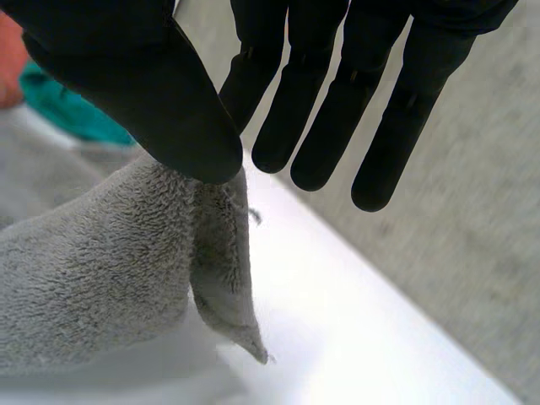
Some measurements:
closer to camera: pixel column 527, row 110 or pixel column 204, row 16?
pixel column 527, row 110
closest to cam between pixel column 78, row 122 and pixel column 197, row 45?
pixel column 78, row 122
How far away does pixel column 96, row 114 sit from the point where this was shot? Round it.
approx. 48 cm
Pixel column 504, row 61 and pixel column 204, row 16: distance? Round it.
approx. 68 cm
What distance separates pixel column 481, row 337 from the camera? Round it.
approx. 56 cm
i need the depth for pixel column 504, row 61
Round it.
approx. 52 cm
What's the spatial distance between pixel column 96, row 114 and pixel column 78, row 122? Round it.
approx. 3 cm
